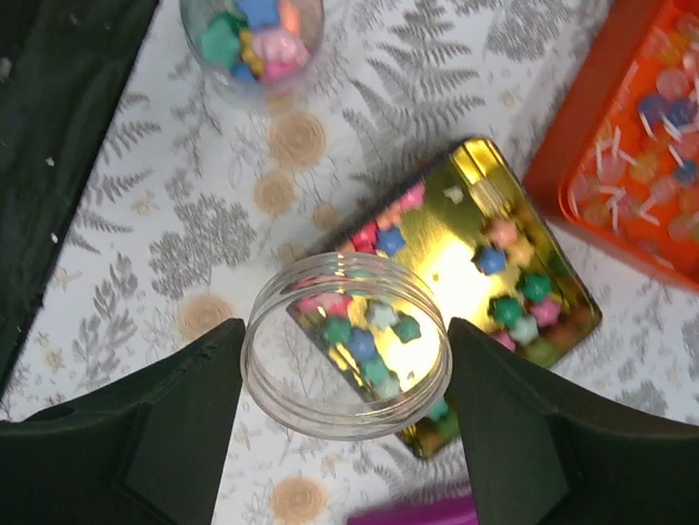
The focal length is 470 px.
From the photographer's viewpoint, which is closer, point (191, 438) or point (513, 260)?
point (191, 438)

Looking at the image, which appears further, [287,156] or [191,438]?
[287,156]

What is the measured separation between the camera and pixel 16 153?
30.5 centimetres

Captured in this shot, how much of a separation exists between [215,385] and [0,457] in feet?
0.226

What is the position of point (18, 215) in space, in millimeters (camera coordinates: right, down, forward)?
(-224, -32, 313)

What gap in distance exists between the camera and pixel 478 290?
36.6 centimetres

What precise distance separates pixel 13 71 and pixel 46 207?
0.086 m

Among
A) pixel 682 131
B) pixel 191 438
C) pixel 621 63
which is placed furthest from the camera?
pixel 682 131

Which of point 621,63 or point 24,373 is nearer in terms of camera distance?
point 621,63

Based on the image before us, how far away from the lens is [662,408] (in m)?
0.425

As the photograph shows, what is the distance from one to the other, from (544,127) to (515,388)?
0.316 meters

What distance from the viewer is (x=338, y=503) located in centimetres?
39.2

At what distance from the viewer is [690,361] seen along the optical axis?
419mm

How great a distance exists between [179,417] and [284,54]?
0.684ft

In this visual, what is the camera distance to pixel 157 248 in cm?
32.9

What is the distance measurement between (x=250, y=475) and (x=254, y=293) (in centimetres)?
15.3

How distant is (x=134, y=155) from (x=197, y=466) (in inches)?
10.54

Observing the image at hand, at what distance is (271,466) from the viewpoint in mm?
376

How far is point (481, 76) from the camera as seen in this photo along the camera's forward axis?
0.340m

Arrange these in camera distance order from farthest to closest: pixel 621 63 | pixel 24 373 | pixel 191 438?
pixel 24 373 > pixel 621 63 > pixel 191 438

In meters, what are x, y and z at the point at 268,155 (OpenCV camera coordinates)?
(-0.057, -0.075, 0.328)

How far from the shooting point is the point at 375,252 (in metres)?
0.337

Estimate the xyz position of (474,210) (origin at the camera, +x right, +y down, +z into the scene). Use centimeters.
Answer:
(9.4, -3.9, 35.3)
